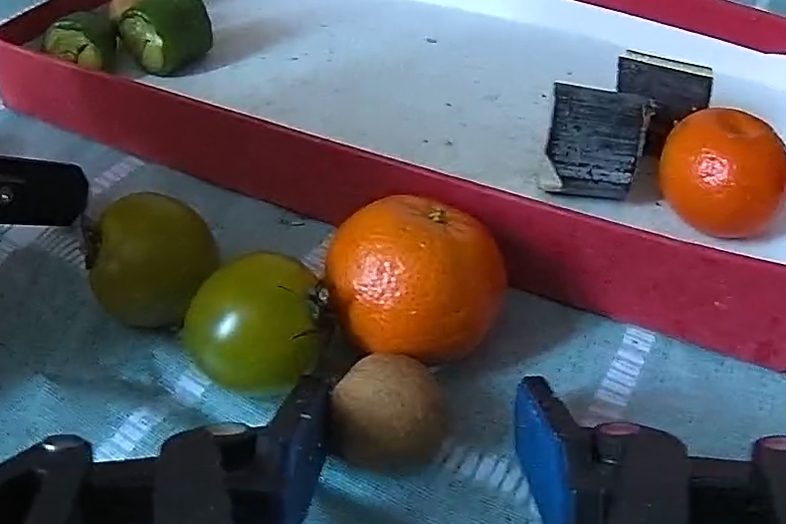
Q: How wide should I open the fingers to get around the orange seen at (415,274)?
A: 1.6 in.
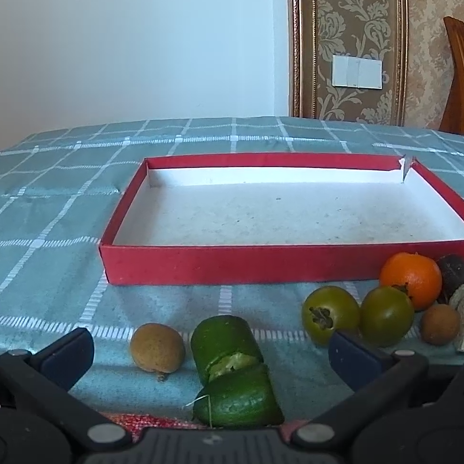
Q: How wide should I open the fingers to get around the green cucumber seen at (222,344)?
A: 1.2 in.
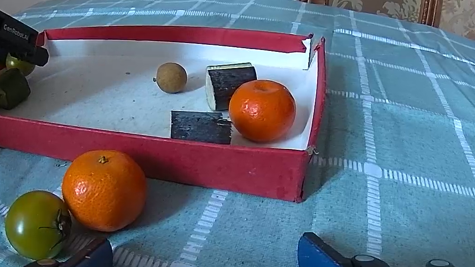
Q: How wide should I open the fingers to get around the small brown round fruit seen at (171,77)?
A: 1.0 in.
